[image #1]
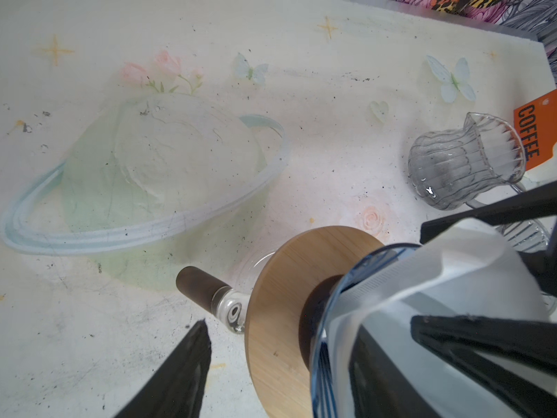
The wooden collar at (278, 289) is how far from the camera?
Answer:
Depth: 13.6 centimetres.
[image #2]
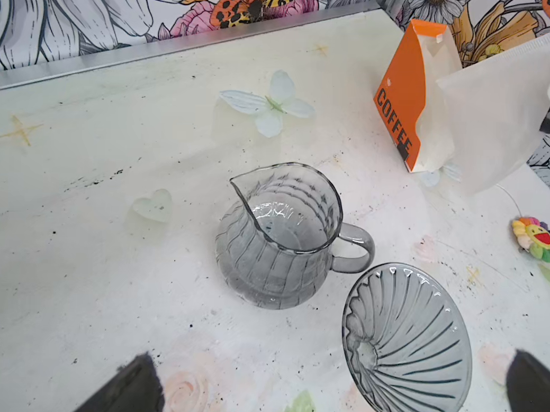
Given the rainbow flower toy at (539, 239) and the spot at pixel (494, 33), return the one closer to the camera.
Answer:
The rainbow flower toy at (539, 239) is in front.
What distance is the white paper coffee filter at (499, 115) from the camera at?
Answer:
28.4 centimetres from the camera.
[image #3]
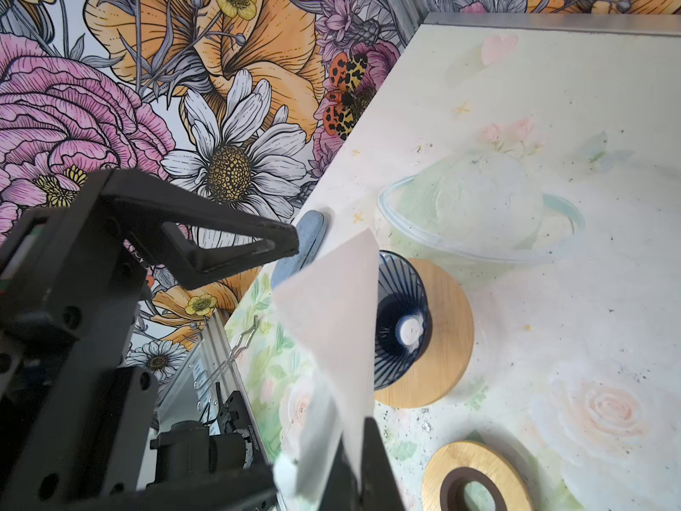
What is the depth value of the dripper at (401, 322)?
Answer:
26.7 centimetres, roughly.
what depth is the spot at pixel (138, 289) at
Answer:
15.2 centimetres or so.
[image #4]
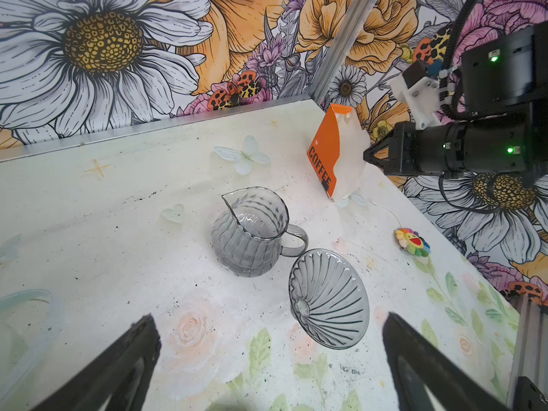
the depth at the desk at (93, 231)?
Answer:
Close to 31.0 centimetres.
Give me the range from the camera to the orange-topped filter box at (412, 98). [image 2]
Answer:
It's 41.6 centimetres away.
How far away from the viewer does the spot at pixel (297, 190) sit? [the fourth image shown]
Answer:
Roughly 48.0 centimetres from the viewpoint.
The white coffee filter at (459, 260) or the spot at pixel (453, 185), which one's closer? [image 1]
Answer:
The white coffee filter at (459, 260) is the nearer one.
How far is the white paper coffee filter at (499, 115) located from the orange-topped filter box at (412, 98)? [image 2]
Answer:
Looks like 14.4 centimetres.
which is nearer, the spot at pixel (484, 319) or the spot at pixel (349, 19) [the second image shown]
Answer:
Closer: the spot at pixel (484, 319)
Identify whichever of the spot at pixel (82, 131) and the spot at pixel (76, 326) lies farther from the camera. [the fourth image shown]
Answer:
The spot at pixel (82, 131) is the more distant one.
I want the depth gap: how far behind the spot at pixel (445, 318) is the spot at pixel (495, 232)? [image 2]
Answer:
Roughly 15.3 centimetres farther from the camera.
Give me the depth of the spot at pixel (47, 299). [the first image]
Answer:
Depth: 20.0 centimetres.
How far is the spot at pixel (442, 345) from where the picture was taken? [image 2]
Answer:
Approximately 28.6 centimetres.
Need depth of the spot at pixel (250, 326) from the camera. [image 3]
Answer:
Looks like 58.8 centimetres.
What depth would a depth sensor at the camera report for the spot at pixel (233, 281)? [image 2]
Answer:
Its depth is about 32.6 centimetres.
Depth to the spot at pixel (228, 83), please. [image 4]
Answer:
Somewhere near 51.6 centimetres.
